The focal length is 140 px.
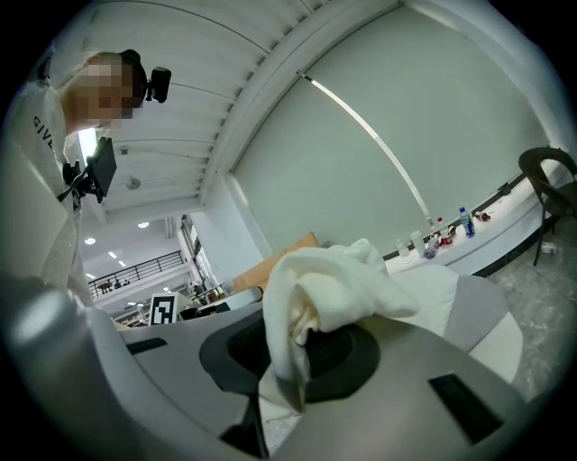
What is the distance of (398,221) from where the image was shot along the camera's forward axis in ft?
3.28

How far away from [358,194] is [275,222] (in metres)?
1.11

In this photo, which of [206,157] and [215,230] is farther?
[215,230]

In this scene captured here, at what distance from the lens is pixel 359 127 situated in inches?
38.94

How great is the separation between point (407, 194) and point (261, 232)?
1854 mm

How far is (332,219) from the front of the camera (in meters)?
1.37

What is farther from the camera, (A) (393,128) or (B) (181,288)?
(B) (181,288)

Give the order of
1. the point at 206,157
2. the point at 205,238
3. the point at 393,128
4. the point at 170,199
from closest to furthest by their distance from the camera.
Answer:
the point at 393,128 → the point at 206,157 → the point at 170,199 → the point at 205,238

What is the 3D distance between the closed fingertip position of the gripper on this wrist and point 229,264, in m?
2.88

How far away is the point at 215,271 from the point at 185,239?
4.49 meters

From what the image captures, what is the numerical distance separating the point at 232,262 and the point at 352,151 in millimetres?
2612

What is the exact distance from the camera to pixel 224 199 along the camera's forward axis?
85.56 inches

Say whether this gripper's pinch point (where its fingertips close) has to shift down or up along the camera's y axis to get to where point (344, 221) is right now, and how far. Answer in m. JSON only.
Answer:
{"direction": "up", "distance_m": 0.151}

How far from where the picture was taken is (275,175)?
1679mm

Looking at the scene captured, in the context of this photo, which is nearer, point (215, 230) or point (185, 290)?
point (215, 230)

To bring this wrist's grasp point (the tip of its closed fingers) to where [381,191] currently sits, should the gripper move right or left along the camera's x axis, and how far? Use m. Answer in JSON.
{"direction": "right", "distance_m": 0.804}

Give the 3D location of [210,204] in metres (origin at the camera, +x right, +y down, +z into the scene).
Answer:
(-1.680, -0.566, 2.582)

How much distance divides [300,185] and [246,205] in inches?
40.72

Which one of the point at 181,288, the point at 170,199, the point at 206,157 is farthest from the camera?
the point at 181,288

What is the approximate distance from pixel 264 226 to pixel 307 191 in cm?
88.0

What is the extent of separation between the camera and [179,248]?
20.764ft

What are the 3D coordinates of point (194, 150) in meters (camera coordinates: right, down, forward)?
(-1.570, -1.323, 1.748)

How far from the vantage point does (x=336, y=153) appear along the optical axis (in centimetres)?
118.1

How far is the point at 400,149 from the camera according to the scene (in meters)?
0.85

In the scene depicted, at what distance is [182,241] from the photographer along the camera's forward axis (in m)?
5.89

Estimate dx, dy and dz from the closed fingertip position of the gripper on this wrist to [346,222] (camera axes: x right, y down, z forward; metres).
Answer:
(0.561, -0.141, 1.182)

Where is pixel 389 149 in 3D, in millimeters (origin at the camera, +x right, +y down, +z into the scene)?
(843, -705, 898)
